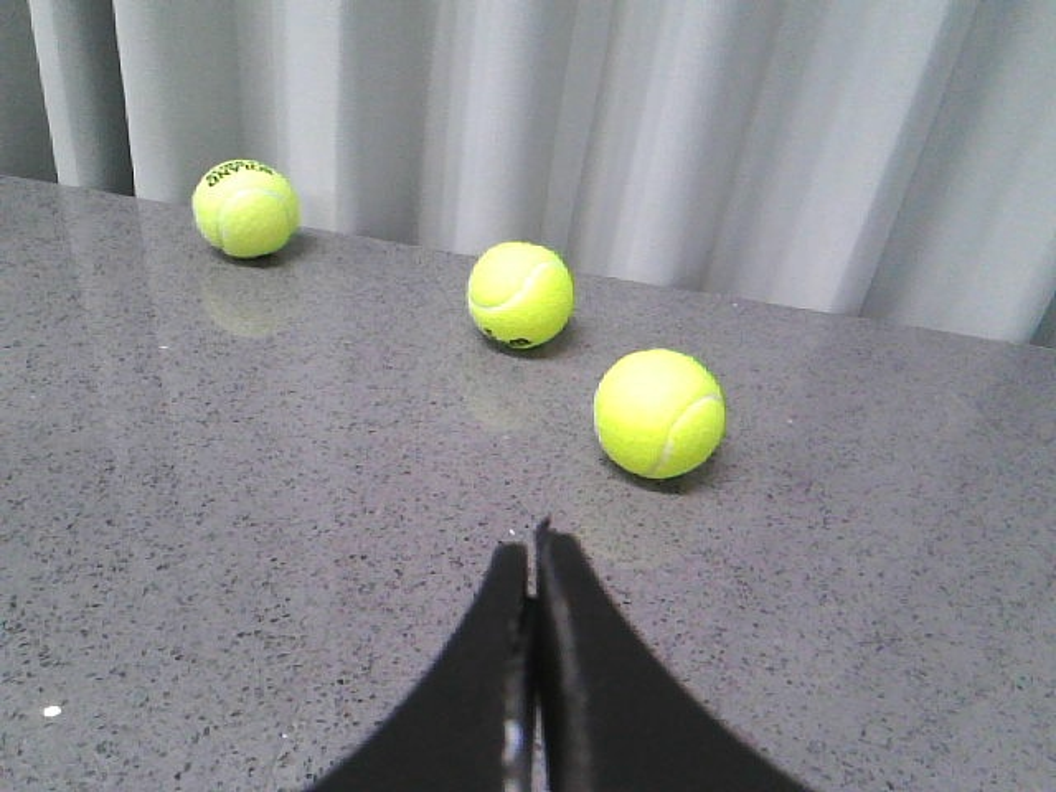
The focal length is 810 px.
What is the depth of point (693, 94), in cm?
57.3
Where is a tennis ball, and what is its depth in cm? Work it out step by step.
Position in the image: (657, 400)
Opposite edges: (594, 413), (723, 413)
Size in pixels = 723 - 594 = 129 px
True size ≈ 6.4 cm
Distance = focal length · true size / size in pixels = 810 · 6.4 / 129 = 40.2 cm
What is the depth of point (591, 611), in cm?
9.1
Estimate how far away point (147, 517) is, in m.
0.358
